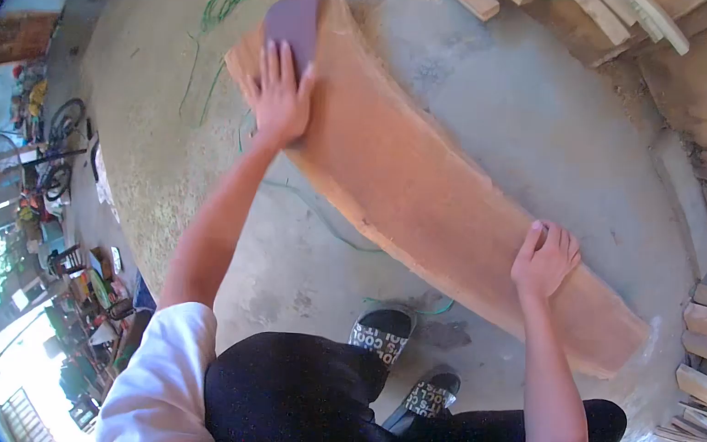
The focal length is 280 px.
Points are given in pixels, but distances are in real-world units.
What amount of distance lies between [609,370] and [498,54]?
726mm

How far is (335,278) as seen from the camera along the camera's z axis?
0.567 m

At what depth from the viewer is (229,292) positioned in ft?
2.237

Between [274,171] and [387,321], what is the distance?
376 millimetres

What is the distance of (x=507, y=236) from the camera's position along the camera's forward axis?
38.3 centimetres

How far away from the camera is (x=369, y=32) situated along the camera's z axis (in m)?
0.424

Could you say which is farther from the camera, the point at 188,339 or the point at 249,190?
the point at 249,190

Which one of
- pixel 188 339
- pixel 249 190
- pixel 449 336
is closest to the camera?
pixel 188 339

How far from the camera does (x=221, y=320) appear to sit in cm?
72.1

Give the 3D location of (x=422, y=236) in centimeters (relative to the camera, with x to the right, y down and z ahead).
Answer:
(10.4, 2.4, 42.1)

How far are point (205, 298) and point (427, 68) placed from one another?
48.0 centimetres

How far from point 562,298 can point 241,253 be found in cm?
67.9

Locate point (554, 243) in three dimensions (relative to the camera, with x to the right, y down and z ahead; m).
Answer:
(0.301, 0.036, 0.346)

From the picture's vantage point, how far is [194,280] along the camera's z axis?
0.995 ft

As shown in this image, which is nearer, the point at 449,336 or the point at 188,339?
the point at 188,339

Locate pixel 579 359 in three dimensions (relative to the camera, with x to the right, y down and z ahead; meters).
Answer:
(0.456, 0.293, 0.388)

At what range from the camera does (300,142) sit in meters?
0.443

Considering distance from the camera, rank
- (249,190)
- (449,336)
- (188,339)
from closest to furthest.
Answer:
1. (188,339)
2. (249,190)
3. (449,336)

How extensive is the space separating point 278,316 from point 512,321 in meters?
0.517

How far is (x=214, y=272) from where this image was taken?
323mm

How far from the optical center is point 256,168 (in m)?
0.369

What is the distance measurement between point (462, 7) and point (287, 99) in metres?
0.346
